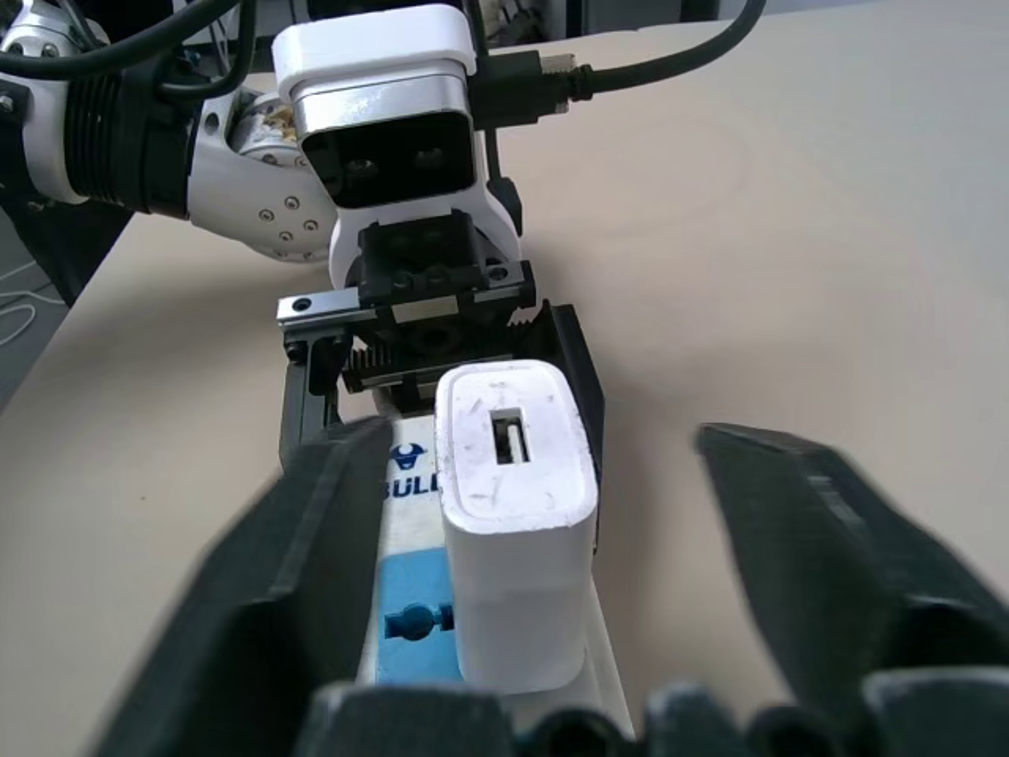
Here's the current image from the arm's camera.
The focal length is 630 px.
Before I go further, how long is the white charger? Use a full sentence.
Along its longest axis, the white charger measures 63 mm.

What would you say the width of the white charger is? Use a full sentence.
A gripper closing on the white charger needs an opening of about 23 mm.

